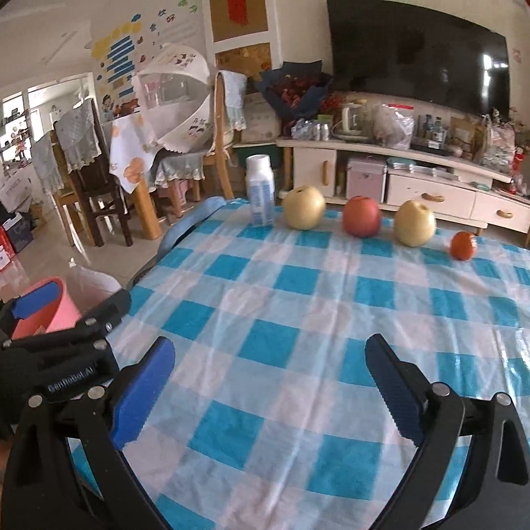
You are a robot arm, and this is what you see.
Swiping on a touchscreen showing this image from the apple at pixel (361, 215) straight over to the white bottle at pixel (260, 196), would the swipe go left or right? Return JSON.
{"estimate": "left"}
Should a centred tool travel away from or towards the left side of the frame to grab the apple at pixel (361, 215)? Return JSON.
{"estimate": "away from"}
